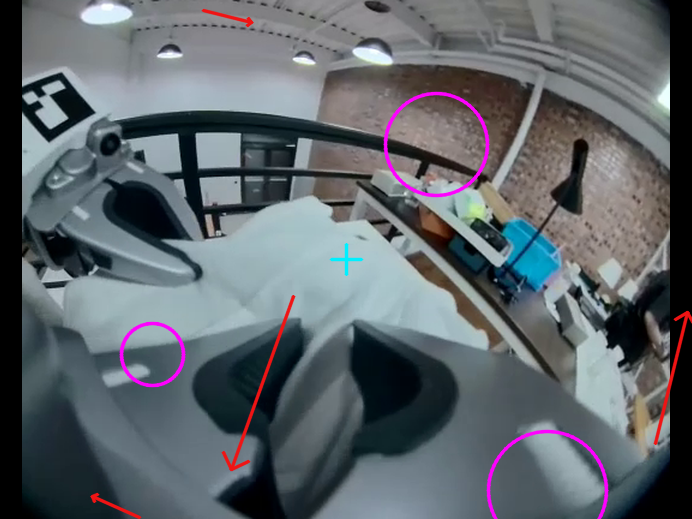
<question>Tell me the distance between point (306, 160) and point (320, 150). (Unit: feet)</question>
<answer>approximately 3.4 ft</answer>
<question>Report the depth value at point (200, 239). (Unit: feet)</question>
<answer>approximately 0.4 ft</answer>
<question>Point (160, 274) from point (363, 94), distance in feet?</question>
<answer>approximately 15.9 ft</answer>
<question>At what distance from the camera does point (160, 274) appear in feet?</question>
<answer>approximately 0.3 ft</answer>
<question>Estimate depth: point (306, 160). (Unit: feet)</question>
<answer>approximately 19.1 ft</answer>
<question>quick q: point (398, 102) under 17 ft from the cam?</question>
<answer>yes</answer>
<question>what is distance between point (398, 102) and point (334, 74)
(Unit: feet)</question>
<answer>approximately 9.4 ft</answer>
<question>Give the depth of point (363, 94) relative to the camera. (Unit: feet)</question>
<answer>approximately 10.2 ft</answer>
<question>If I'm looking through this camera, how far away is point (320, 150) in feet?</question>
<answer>approximately 16.5 ft</answer>
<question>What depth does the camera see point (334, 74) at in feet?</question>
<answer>approximately 11.8 ft</answer>
